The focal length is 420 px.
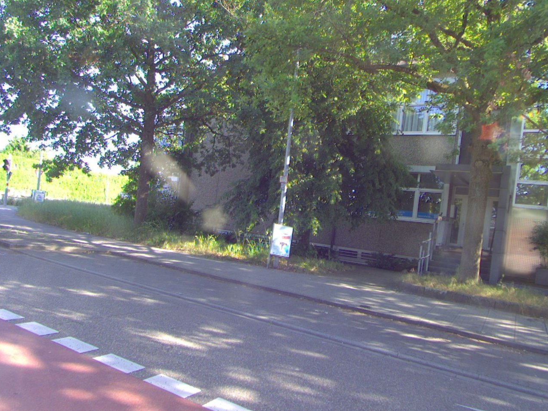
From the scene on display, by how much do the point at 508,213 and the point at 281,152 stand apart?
8.52 metres

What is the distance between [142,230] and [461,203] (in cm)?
1348

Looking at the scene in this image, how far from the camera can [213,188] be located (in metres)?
24.7

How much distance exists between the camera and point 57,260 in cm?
997

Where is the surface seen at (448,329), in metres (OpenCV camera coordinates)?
(3.04, 2.09, 7.35)

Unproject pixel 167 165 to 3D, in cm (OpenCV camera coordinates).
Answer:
(-583, -211, 2305)

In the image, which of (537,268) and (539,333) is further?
(537,268)

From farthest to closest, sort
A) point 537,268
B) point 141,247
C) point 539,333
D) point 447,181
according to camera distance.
point 447,181 → point 537,268 → point 141,247 → point 539,333

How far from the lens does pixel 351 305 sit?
8.33 metres

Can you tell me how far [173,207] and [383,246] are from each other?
31.6ft

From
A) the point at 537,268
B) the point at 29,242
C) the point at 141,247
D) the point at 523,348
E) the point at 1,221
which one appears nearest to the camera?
the point at 523,348

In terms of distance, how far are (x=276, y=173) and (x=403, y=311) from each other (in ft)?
22.9

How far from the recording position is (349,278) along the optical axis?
1221cm

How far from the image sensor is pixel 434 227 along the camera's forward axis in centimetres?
1599

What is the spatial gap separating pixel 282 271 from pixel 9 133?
44.0 ft

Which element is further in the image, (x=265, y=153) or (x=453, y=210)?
(x=453, y=210)

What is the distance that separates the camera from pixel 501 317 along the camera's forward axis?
8690 millimetres

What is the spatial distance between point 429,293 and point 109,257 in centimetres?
825

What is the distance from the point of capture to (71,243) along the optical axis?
12384 mm

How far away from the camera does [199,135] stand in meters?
20.9

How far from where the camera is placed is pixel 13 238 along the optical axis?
1194cm

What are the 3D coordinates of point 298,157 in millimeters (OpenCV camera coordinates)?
(768, -1467, 13541)

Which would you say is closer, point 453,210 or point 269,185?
point 269,185
